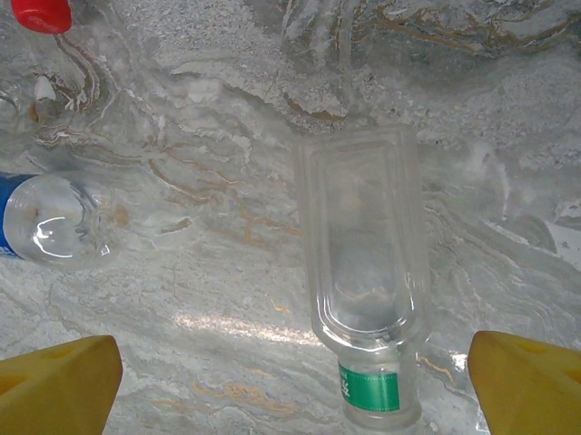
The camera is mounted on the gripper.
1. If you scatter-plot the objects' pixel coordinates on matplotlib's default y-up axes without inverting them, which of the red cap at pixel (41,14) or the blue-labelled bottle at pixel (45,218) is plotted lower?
The red cap
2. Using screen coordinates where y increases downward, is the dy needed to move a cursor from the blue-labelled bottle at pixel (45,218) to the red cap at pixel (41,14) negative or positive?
Negative
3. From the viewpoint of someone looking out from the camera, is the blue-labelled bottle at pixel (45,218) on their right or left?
Left
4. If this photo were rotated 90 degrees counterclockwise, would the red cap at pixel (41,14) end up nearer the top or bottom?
Bottom
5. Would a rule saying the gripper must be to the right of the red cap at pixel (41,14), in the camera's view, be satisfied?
Yes
